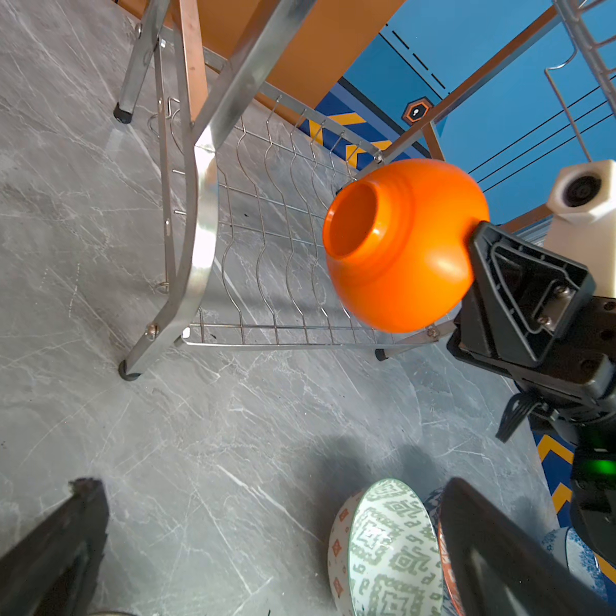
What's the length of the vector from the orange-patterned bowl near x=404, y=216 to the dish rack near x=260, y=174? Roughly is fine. 27 cm or so.
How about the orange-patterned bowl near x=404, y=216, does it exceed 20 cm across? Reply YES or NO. NO
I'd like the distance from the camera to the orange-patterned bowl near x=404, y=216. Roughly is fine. I'd say 19 cm.
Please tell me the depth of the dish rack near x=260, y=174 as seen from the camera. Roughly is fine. The depth is 43 cm.
